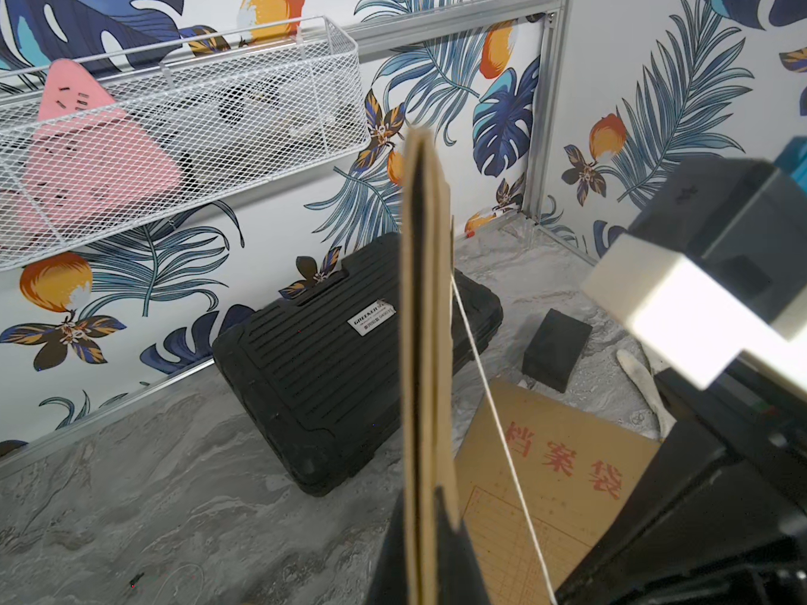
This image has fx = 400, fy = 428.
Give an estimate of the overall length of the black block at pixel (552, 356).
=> ~111 mm.
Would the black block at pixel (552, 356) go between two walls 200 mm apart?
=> Yes.
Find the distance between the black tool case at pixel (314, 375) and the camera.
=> ~527 mm.
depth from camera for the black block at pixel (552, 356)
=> ~585 mm.
